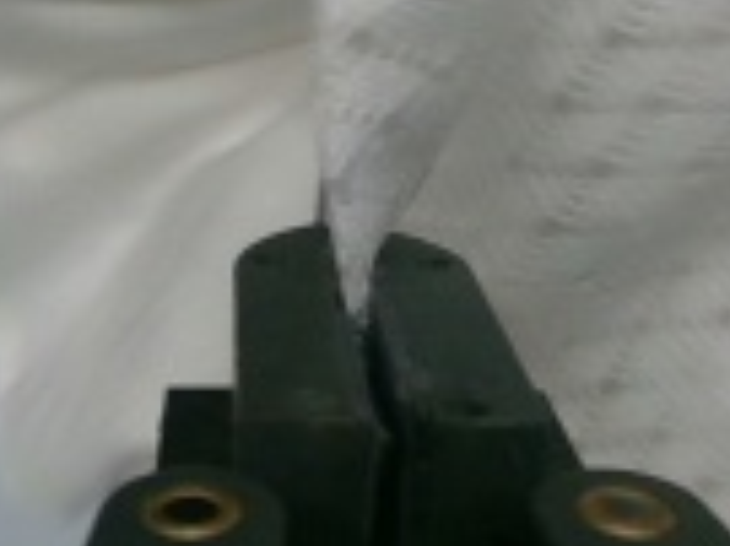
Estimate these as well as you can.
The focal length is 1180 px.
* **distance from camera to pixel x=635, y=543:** 7.2 cm
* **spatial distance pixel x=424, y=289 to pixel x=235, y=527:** 3.4 cm
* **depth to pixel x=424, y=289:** 9.9 cm
